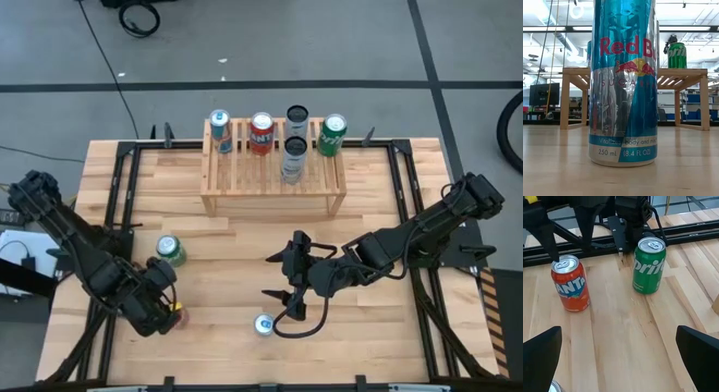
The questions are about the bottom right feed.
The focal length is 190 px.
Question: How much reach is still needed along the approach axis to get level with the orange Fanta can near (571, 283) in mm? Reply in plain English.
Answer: That'd be 255 mm.

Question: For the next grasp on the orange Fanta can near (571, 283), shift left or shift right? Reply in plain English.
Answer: That's left.

